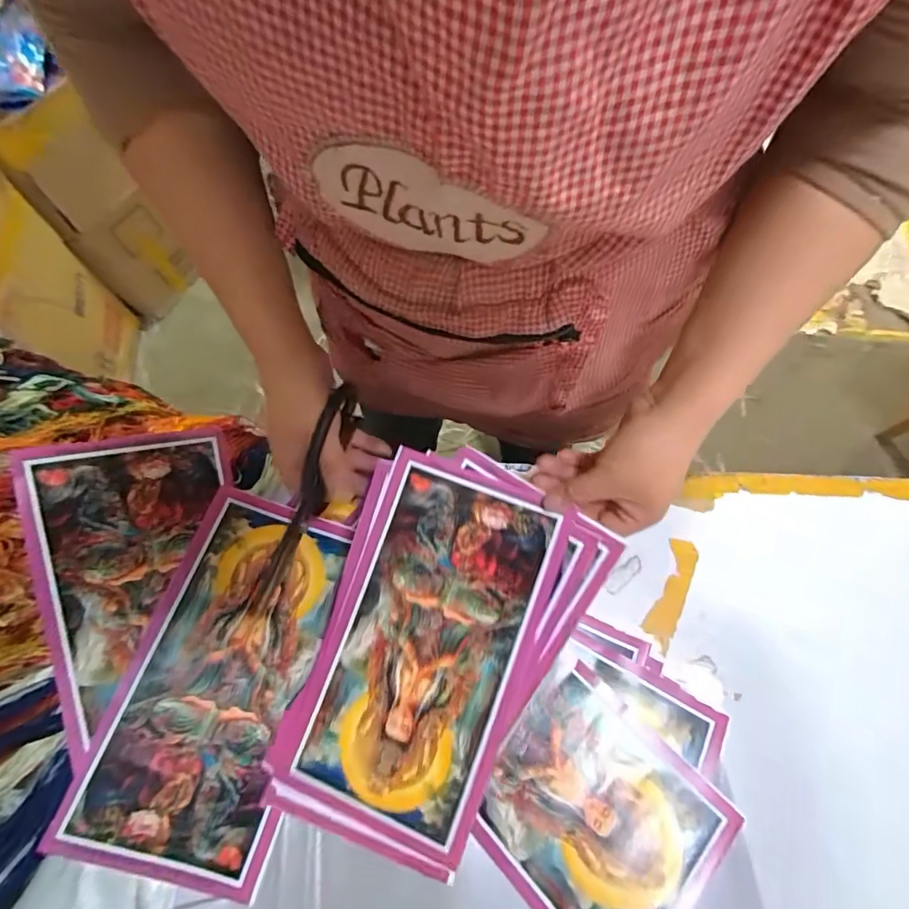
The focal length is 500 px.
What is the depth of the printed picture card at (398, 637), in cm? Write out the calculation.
Edge pixels: (512, 476), (360, 837)
Actual span ≈ 29.6 cm
Span in pixels = sqrt((512 - 360)^2 + (837 - 476)^2) = 392 px
Depth = focal length * actual span / span in pixels = 500 * 29.6 / 392 = 37.8 cm
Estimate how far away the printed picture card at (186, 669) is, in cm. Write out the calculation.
Edge pixels: (268, 501), (144, 877)
Actual span ≈ 31.0 cm
Span in pixels = sqrt((268 - 144)^2 + (877 - 501)^2) = 396 px
Depth = focal length * actual span / span in pixels = 500 * 31.0 / 396 = 39.1 cm
